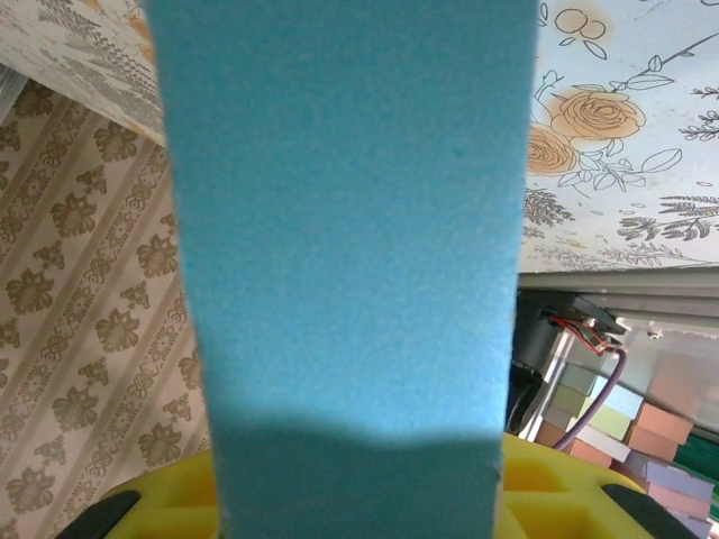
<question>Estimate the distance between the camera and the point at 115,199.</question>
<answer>69.9 cm</answer>
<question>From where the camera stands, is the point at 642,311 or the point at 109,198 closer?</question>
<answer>the point at 642,311</answer>
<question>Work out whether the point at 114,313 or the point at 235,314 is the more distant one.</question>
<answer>the point at 114,313</answer>
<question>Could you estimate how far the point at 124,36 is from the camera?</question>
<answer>28.7 cm</answer>
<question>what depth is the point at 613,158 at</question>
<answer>16.9 cm</answer>
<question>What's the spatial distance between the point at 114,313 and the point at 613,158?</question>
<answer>73.2 cm</answer>
